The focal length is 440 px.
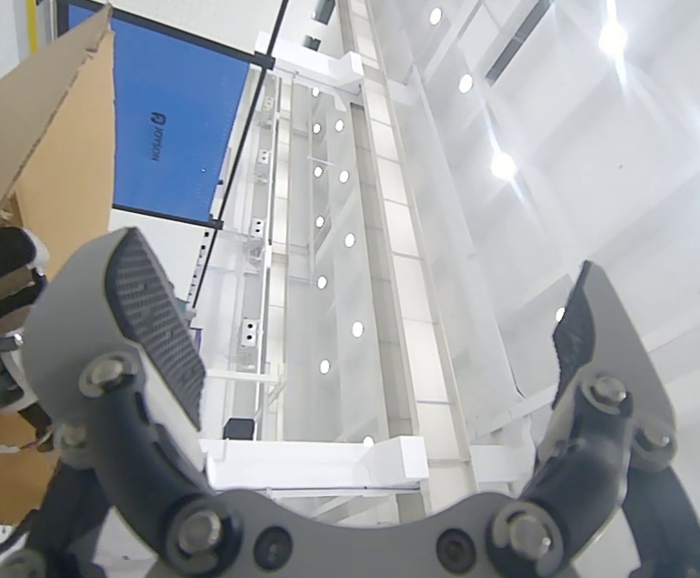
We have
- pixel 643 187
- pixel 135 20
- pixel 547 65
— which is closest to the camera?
pixel 135 20

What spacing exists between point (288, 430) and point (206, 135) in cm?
535.2

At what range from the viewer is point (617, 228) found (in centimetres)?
410.0

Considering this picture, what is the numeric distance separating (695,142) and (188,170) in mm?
4116

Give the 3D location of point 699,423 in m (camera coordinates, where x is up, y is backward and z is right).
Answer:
(-1.089, -3.391, 2.783)

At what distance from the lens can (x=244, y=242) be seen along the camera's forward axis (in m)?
7.81

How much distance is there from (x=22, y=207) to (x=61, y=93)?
239mm

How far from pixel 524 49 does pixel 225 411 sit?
6534mm

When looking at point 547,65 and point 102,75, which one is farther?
point 547,65

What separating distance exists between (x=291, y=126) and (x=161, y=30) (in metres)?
6.70

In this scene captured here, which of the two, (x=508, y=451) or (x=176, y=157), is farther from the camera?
(x=508, y=451)

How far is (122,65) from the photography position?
7.429ft

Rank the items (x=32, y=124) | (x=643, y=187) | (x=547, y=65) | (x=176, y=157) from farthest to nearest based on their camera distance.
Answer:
1. (x=547, y=65)
2. (x=643, y=187)
3. (x=176, y=157)
4. (x=32, y=124)

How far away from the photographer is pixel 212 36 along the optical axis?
2213 mm

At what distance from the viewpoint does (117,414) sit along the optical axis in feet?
0.26

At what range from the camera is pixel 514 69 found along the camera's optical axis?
16.622ft

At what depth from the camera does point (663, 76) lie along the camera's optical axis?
363.7cm

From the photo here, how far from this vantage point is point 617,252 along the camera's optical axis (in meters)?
4.17

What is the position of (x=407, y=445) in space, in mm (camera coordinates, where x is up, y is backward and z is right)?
(-1792, -5166, 670)

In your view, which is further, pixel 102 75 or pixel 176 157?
pixel 176 157

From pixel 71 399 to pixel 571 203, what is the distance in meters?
5.19

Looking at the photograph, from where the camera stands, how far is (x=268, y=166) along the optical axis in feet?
27.27

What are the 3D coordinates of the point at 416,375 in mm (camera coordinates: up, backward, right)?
(-1022, -5289, 804)
